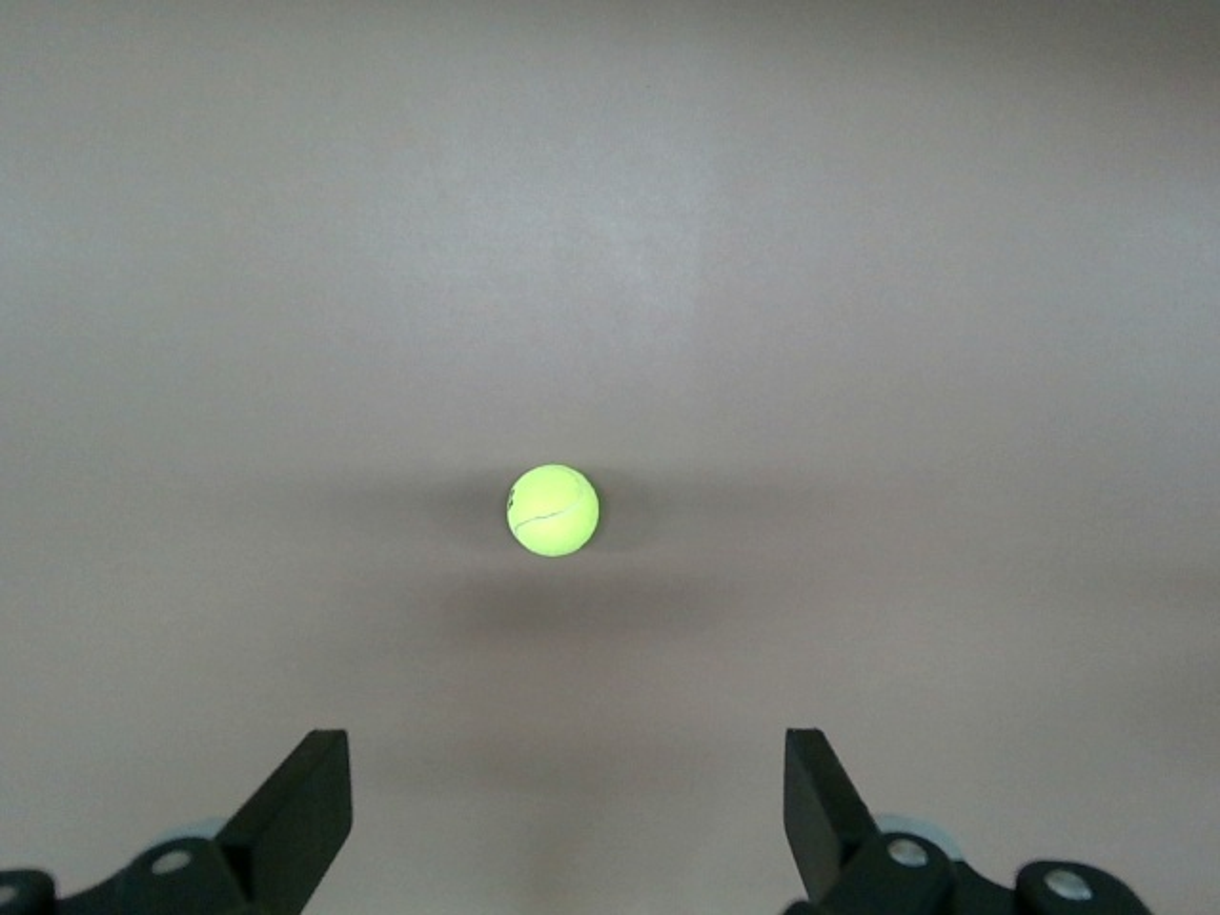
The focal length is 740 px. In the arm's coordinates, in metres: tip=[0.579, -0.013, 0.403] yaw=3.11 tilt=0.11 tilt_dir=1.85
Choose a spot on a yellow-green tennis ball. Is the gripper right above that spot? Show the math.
Yellow-green tennis ball: at (553, 511)
Going straight down, the gripper lands at: (583, 448)
Offset right in the image: about -0.021 m
Offset up in the image: about -0.033 m
Image right, in the arm's axes = (cos(yaw), sin(yaw)) = (cos(3.11), sin(3.11)) = (-1.000, 0.032)
Image up, in the arm's axes = (-sin(yaw), cos(yaw)) = (-0.032, -1.000)
Move = offset right * image right + offset up * image up = -0.021 * (-1.000, 0.032) + (-0.033) * (-0.032, -1.000) = (0.022, 0.032) m
Target = tip + move = (0.579, -0.013) + (0.022, 0.032) = (0.601, 0.019) m
Length of the move = sqrt(0.022^2 + 0.032^2) = 0.039 m
Lined up (within 0.02 m)? 0.039 >= 0.02, so no
